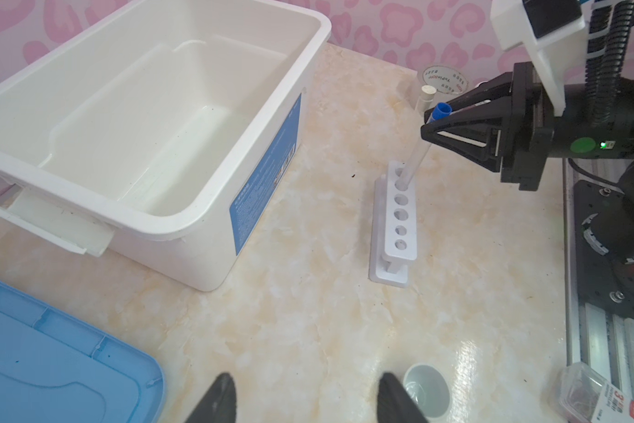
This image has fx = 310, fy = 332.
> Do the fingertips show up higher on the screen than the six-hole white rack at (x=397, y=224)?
no
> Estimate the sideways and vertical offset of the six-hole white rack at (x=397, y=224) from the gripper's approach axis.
right by 11.6 cm, down by 8.8 cm
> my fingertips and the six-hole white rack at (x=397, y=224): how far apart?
29.7 cm
